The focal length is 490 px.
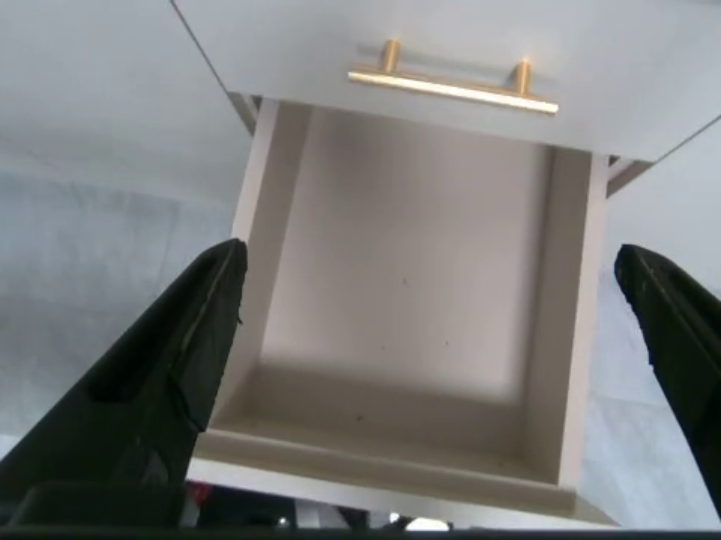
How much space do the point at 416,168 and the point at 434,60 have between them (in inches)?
11.23

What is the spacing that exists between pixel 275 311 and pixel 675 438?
0.82 m

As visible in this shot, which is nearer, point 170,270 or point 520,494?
point 520,494

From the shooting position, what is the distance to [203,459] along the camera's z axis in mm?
428

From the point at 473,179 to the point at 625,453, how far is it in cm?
67.8

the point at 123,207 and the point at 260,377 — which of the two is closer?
the point at 260,377

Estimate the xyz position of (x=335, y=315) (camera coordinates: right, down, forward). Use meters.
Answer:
(-0.030, 0.056, 0.612)

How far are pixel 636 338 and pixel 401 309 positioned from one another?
57.4 centimetres

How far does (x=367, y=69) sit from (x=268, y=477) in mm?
335

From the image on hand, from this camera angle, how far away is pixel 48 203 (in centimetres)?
104.8

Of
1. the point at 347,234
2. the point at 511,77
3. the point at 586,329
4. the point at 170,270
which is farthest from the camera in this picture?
the point at 170,270

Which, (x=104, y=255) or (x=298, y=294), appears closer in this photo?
(x=298, y=294)

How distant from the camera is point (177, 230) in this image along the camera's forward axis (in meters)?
1.02

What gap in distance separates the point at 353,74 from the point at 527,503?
382 millimetres

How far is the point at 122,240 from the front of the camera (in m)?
1.02

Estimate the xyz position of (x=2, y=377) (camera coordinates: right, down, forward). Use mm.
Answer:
(-699, 211, 1018)

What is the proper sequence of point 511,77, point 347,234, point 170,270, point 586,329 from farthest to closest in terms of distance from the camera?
point 170,270 > point 347,234 > point 586,329 > point 511,77

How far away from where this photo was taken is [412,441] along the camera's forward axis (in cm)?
57.2

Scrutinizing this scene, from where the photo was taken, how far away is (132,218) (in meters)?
1.03

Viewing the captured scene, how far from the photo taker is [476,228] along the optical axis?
1.983ft

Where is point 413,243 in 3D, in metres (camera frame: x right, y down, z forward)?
(0.067, -0.033, 0.611)

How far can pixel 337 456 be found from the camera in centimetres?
44.8

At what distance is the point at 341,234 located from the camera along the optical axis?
2.022 feet
